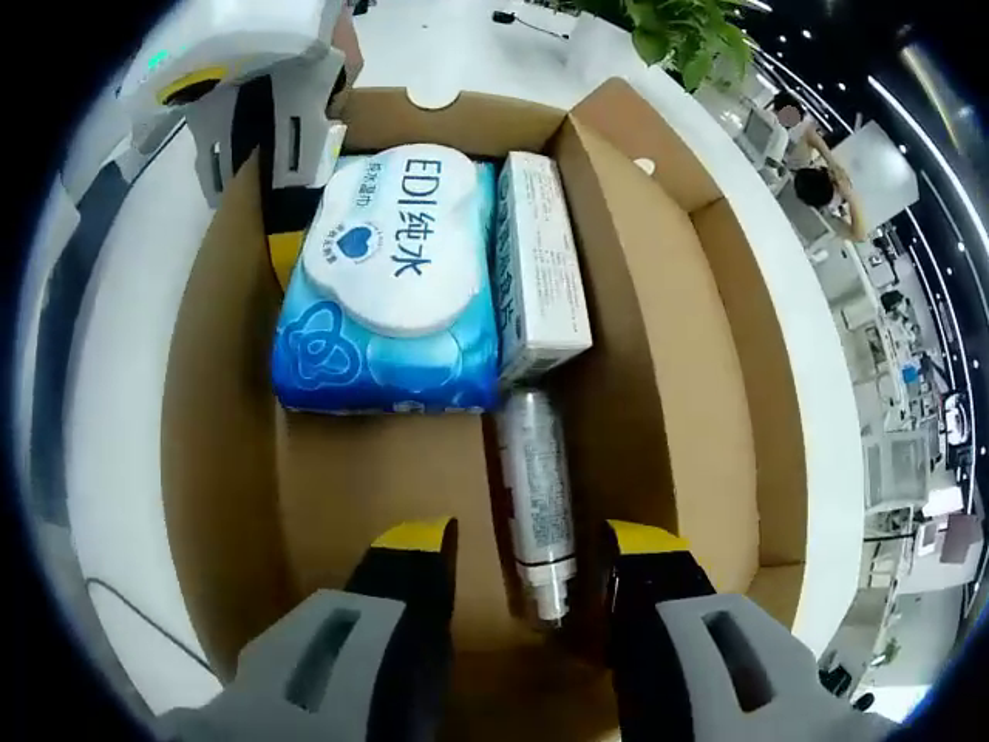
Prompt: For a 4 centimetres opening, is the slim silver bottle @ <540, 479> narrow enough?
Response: Yep.

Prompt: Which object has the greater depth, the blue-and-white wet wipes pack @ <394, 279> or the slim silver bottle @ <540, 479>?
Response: The slim silver bottle.

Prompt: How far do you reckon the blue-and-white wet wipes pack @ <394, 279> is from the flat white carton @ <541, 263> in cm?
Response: Approximately 5.9 centimetres.

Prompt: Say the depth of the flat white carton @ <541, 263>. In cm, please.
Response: Approximately 12.8 centimetres.

